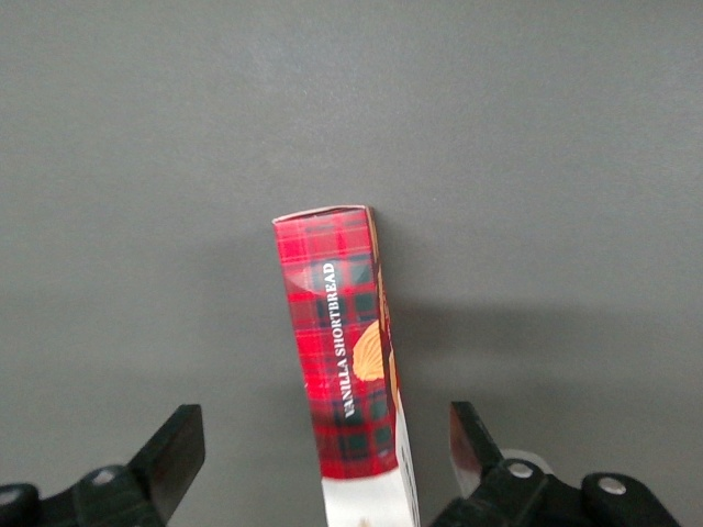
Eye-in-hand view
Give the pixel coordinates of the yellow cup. Yellow cup not visible
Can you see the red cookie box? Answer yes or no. Yes
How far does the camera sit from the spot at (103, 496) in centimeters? Approximately 9.7 cm
